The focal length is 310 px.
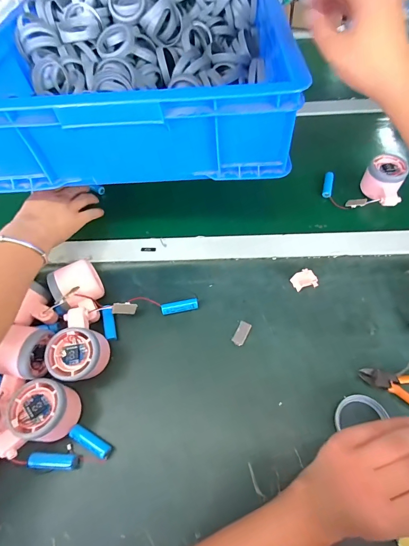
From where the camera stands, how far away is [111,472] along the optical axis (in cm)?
35.0

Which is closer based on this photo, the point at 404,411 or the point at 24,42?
the point at 404,411

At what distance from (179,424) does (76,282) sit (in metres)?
0.215

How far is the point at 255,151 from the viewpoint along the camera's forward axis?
14.87 inches

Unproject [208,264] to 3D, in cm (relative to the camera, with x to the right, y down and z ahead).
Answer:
(0.7, -1.3, 46.4)

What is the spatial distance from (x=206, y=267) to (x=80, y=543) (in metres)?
0.331

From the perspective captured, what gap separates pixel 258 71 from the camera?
0.467m

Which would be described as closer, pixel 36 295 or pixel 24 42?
pixel 36 295

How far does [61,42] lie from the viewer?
1.578ft

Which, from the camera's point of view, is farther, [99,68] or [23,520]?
[99,68]

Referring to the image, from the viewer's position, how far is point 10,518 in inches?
13.36

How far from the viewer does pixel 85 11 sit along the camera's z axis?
495 mm

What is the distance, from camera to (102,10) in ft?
1.641

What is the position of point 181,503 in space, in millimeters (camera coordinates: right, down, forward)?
(-23, 237, 330)

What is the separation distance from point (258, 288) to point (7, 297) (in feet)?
0.985

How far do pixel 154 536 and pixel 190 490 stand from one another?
0.050 m

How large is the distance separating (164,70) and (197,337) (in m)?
0.412

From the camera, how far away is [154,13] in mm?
485

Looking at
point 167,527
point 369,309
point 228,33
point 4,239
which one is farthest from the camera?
point 228,33

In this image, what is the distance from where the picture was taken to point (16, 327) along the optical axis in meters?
0.405

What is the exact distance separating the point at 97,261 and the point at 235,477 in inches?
13.55

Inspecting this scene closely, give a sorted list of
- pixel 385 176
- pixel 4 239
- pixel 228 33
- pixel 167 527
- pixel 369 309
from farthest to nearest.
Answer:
1. pixel 228 33
2. pixel 385 176
3. pixel 369 309
4. pixel 4 239
5. pixel 167 527

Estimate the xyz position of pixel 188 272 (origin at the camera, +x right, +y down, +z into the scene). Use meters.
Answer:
(-0.022, 0.000, 0.459)
